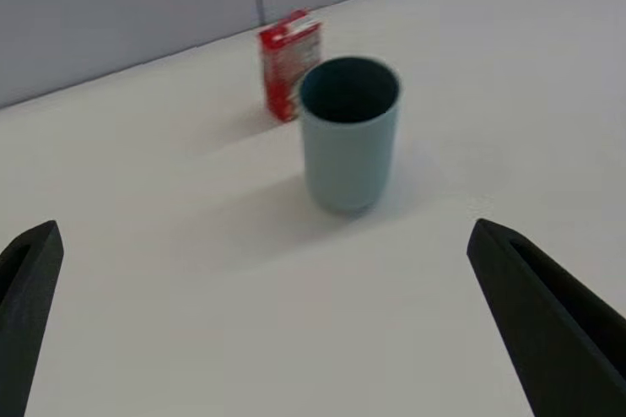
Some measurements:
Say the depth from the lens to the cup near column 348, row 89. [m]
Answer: I'd estimate 0.41 m.
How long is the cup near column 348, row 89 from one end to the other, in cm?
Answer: Somewhere around 12 cm.
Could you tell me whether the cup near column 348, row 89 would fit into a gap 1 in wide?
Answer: Nope
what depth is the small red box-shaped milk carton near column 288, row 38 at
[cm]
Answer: Somewhere near 44 cm.
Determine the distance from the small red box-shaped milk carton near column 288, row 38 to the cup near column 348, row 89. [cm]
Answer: Estimated: 8 cm.
